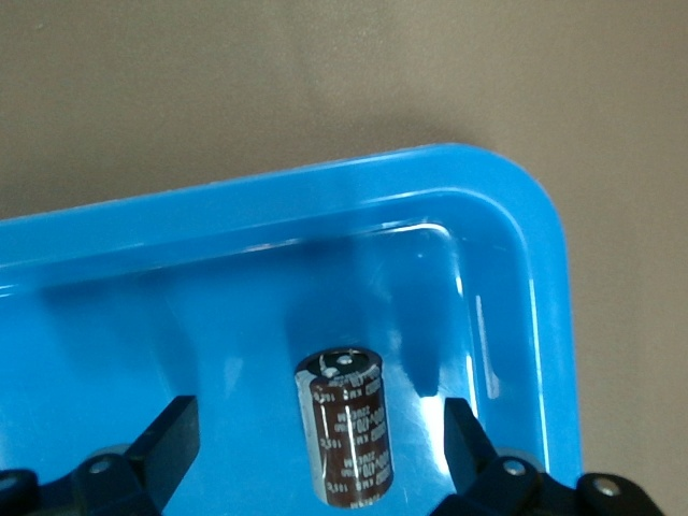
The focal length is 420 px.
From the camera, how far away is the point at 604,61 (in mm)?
143

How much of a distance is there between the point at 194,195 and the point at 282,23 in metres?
0.07

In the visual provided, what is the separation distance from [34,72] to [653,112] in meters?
0.21

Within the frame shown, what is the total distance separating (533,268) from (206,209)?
9.6 cm

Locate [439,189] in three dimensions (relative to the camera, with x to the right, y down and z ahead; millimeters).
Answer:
(26, -20, 117)

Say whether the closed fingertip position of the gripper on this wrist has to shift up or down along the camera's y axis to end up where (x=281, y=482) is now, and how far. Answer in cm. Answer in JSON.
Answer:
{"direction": "down", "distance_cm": 2.6}

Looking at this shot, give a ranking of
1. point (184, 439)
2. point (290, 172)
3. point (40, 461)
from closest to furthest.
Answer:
point (290, 172)
point (184, 439)
point (40, 461)

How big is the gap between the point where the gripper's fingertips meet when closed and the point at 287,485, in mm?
31

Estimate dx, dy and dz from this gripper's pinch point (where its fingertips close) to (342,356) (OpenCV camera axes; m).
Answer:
(0.009, -0.029, -0.017)

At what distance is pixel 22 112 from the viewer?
0.14 metres

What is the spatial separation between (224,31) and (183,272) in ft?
0.28

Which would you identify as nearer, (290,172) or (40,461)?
(290,172)

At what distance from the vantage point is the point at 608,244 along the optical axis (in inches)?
6.07

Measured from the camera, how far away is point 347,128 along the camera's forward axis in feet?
0.48

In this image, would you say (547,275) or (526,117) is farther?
(526,117)

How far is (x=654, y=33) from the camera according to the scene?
0.14 meters

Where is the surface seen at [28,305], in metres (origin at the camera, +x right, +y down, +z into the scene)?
(-0.118, 0.016, 0.152)

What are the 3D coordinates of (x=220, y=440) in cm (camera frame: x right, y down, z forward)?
(-5.0, 7.0, 16.3)

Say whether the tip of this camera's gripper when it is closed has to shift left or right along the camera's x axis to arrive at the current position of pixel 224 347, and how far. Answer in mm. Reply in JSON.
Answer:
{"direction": "left", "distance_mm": 36}

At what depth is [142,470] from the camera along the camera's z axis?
0.11 m

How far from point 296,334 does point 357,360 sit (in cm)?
2.7

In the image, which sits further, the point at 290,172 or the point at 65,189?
the point at 65,189

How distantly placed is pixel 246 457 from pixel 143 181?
0.370 feet

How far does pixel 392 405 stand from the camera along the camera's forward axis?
0.16 m

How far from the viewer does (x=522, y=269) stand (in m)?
0.12

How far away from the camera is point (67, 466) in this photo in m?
0.16

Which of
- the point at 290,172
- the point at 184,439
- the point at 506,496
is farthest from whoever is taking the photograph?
the point at 184,439
